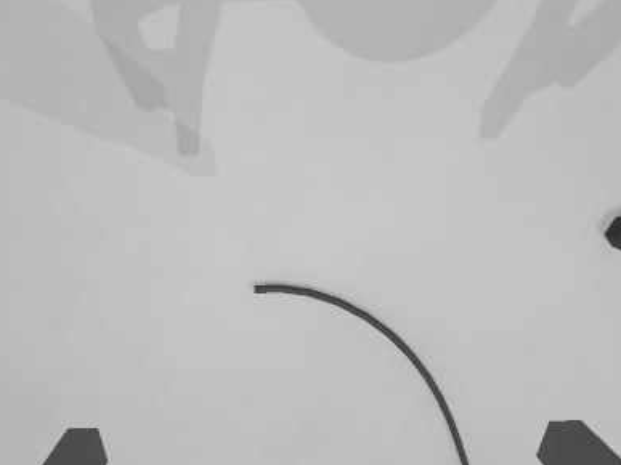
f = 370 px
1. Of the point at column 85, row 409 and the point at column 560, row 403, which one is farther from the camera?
The point at column 560, row 403.
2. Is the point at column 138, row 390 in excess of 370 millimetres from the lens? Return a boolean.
False
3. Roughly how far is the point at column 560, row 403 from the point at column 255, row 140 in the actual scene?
245 millimetres.
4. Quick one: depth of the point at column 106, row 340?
187 millimetres.
